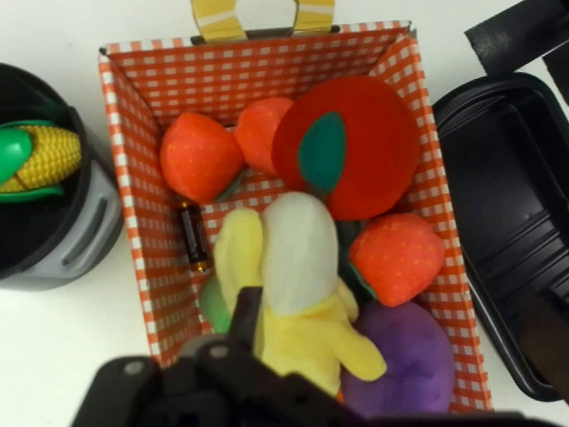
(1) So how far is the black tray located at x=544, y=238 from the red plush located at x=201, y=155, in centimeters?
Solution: Approx. 29.7 centimeters.
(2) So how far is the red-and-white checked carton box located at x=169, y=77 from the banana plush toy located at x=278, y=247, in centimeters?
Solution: Approx. 12.2 centimeters.
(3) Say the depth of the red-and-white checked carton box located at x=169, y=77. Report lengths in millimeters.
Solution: Approx. 273 millimeters.
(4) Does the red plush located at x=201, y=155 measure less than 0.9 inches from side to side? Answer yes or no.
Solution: No.
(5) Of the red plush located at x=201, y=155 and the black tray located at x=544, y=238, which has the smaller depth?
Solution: The red plush.
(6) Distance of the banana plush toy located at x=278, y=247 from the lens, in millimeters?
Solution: Approx. 227 millimeters.
